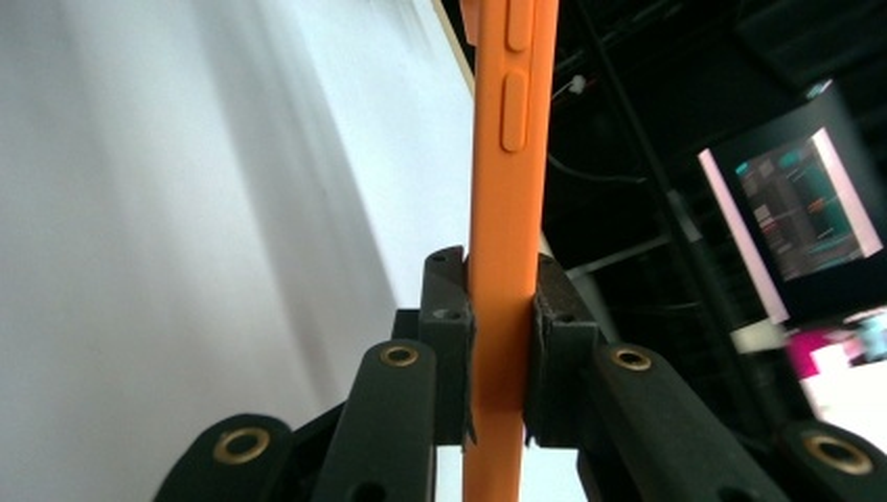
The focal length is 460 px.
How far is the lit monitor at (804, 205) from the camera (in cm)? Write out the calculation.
True size ~ 56.5 cm
Opposite edges: (768, 124), (852, 311)
Apparent size = sqrt((852 - 768)**2 + (311 - 124)**2) = 205 px
Depth = focal length * true size / apparent size = 460 * 56.5 / 205 = 126.8 cm
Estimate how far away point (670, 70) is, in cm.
135.9
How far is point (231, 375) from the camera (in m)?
0.142
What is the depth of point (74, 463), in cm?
10.4
